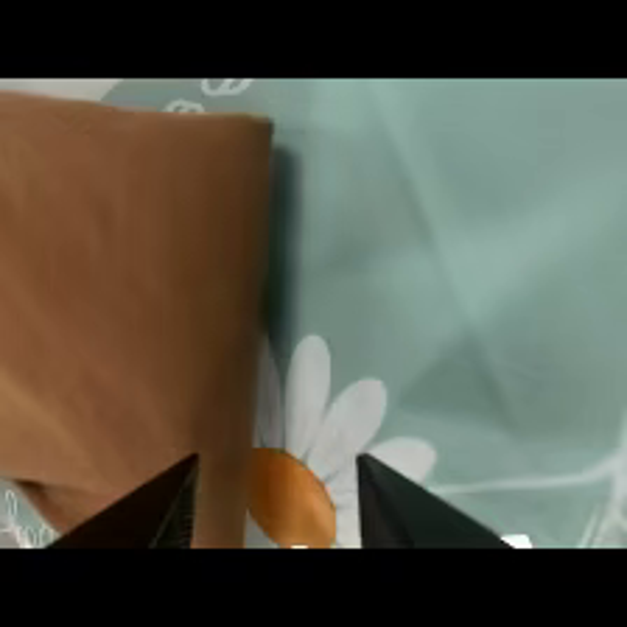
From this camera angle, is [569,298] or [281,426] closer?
[569,298]

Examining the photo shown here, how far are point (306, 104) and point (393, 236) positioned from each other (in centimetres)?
4.0

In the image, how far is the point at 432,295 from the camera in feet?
0.512

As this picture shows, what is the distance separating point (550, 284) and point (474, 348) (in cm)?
2.4

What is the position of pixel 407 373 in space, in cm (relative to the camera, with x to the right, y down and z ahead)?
(3.5, 0.7, 16.8)

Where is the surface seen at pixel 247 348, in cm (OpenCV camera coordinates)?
(-0.7, 0.0, 19.3)

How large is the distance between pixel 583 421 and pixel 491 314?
0.102 feet

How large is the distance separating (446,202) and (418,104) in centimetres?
2.3

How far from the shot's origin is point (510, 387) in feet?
0.501

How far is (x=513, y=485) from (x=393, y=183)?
0.081 meters

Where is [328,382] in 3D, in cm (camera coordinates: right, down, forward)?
(1.6, 1.0, 18.6)

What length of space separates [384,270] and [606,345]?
0.053 meters

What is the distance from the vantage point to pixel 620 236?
12.7cm

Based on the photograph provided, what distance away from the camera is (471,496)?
0.557 feet

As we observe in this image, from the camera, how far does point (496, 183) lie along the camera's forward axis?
0.453ft

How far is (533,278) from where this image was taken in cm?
14.0

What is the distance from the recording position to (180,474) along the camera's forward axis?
175 mm

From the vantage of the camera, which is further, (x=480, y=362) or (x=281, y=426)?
(x=281, y=426)

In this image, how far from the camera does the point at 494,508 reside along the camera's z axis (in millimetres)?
166

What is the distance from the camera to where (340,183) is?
0.531ft
